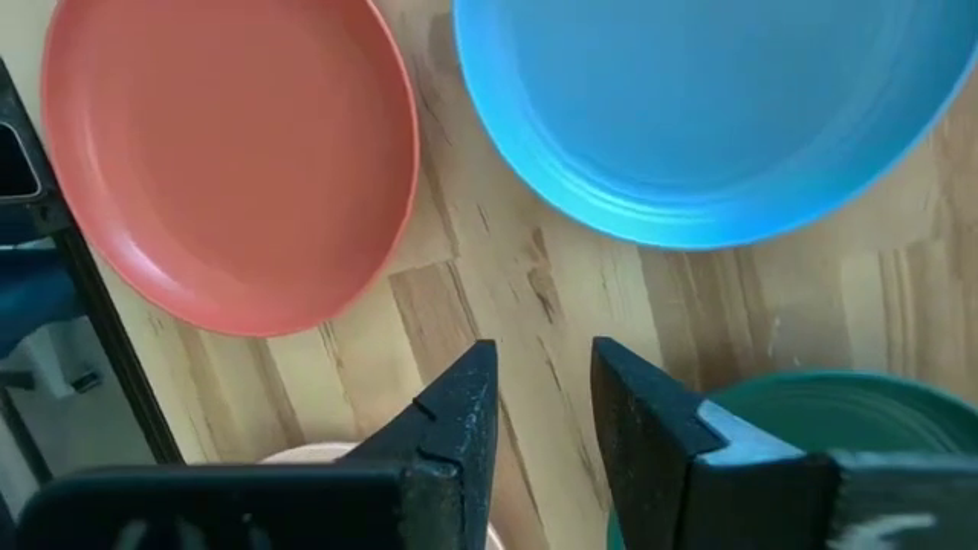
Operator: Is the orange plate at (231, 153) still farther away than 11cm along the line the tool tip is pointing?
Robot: yes
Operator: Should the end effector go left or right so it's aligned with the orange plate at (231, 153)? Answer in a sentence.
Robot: With the gripper as reference, the orange plate at (231, 153) sits to the left.
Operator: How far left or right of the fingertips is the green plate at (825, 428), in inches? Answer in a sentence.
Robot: The lateral shift required before the jaws line up with the green plate at (825, 428) is 6.2in right.
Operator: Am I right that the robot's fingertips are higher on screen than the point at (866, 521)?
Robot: Yes.
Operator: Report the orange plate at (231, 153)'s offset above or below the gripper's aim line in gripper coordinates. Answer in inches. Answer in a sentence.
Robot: The up/down offset of the orange plate at (231, 153) from the tool axis, in the gripper's own frame, is 1.0in up.
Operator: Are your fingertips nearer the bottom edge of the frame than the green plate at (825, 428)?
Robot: No.
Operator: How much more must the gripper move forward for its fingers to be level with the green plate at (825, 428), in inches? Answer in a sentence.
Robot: Along the gripper's pointing direction, the green plate at (825, 428) lies ahead of the fingertips by 4.4in.
